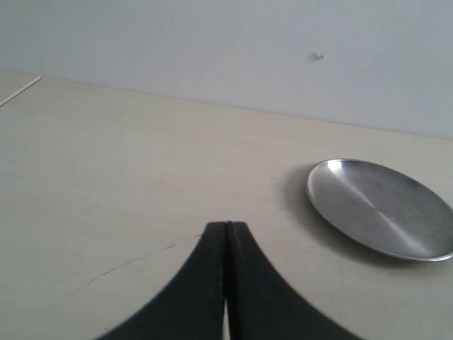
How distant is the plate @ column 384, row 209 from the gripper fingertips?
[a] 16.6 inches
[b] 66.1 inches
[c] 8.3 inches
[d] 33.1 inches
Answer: [a] 16.6 inches
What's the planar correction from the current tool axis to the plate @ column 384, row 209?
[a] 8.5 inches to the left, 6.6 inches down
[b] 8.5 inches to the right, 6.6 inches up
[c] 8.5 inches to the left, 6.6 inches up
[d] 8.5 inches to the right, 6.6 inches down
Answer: [d] 8.5 inches to the right, 6.6 inches down
